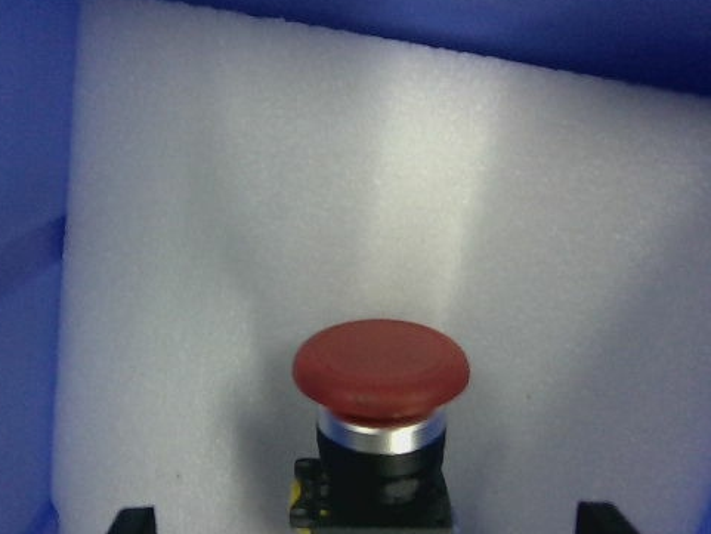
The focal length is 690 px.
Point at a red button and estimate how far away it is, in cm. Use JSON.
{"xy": [383, 373], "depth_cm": 15.1}
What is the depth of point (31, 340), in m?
0.162
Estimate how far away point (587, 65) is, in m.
0.154
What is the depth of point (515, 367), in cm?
17.5
